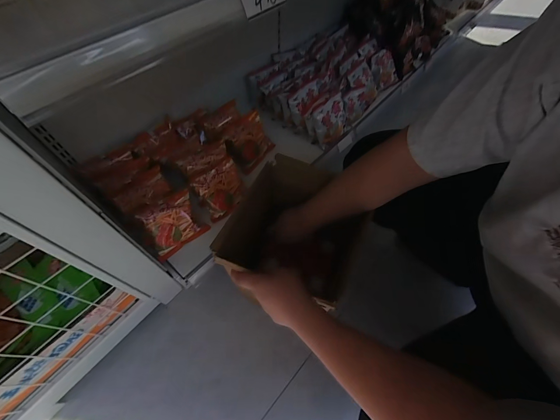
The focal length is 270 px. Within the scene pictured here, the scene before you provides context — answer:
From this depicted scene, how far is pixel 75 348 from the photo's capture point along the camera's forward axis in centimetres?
56.8

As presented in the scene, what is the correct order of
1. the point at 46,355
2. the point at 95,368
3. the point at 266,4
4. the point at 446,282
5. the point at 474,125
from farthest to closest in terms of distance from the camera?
the point at 446,282 > the point at 95,368 > the point at 46,355 > the point at 266,4 > the point at 474,125

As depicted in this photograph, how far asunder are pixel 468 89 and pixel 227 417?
0.79m

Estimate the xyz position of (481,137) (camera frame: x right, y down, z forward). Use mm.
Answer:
(234, -85, 303)

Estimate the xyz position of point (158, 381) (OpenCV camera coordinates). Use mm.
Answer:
(-284, 402, 663)

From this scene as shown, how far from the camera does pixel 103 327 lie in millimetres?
603

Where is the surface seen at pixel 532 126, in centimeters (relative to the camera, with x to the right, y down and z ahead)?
(24.4, -8.1, 24.9)

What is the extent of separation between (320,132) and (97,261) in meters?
0.66

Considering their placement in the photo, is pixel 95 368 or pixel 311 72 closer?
pixel 95 368

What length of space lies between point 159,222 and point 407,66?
1.12 metres

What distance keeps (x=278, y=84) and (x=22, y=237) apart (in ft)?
2.53

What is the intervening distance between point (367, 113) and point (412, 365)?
0.88 meters

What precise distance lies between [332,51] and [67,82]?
0.94 meters

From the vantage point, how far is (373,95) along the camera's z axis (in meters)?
0.97

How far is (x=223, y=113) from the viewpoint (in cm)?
79.0

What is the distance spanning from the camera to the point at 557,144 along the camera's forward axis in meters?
0.25

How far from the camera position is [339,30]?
3.430 ft

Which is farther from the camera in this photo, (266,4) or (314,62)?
(314,62)

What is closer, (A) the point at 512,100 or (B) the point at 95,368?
(A) the point at 512,100

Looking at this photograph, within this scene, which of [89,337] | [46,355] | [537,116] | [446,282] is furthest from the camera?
[446,282]

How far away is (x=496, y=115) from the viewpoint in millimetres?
279

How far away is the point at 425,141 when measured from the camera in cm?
35.7

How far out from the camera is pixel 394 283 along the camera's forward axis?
80.6 cm
